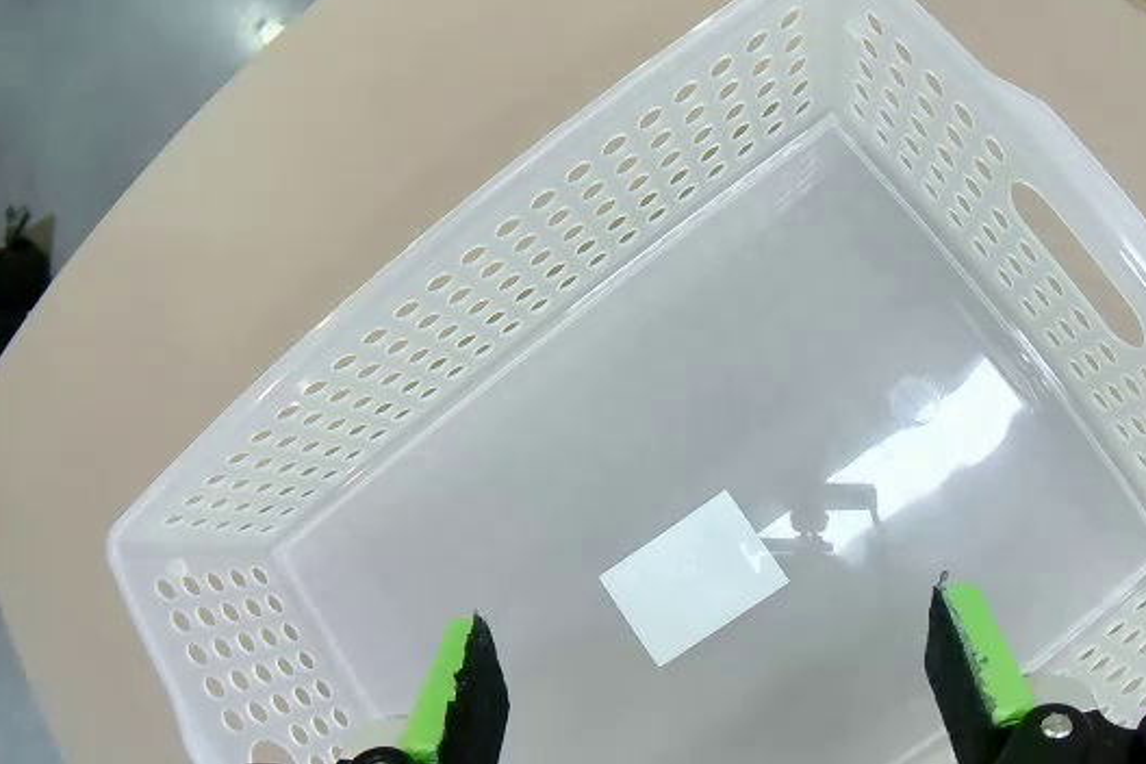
Would the label go between two walls 7.9 cm apart? True or false?
true
Can you estimate how long the label is, in cm? Number only.
5.0
Between the label located at (x=691, y=578) and the basket located at (x=641, y=189), what's the distance, in cm? Number only.
12.0
Report the depth value at the basket. Give it in cm. Number only.
22.8
